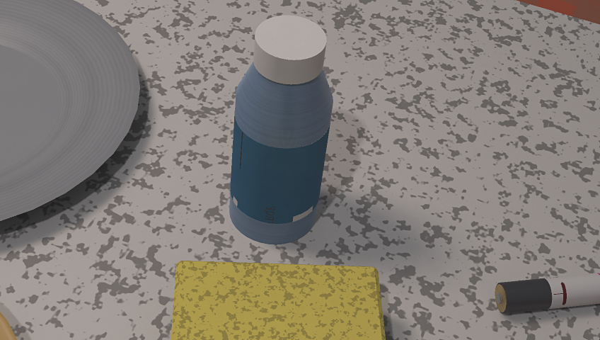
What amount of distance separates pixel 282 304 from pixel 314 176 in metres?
0.068

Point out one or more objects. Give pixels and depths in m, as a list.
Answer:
- battery (547, 293): 0.455 m

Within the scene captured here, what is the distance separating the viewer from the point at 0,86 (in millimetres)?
533

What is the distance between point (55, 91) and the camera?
53.4cm

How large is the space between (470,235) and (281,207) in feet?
0.327

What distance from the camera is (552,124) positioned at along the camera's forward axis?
55.7cm

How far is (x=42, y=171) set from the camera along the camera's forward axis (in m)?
0.482

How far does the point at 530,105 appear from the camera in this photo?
567mm

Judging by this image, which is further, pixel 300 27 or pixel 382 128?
pixel 382 128

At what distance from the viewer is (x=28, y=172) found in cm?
48.2

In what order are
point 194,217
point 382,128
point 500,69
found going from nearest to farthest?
point 194,217
point 382,128
point 500,69

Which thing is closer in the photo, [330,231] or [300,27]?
[300,27]

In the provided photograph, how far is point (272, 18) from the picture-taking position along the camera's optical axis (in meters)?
0.424

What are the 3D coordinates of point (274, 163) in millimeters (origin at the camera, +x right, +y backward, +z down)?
(-11, -439, -3)

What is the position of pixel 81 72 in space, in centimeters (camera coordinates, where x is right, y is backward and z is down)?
(-11.7, -53.7, -5.2)

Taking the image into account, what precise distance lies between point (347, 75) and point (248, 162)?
14.4 centimetres

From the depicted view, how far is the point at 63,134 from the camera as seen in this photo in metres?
0.506

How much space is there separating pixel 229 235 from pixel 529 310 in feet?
0.473
